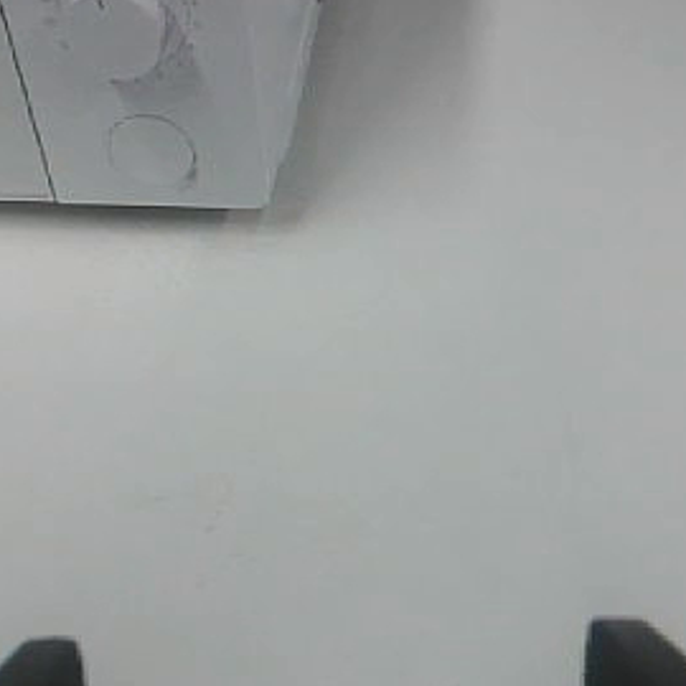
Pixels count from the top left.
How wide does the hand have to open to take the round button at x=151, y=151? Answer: 3.3 cm
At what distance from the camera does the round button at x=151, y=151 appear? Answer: 49.7 cm
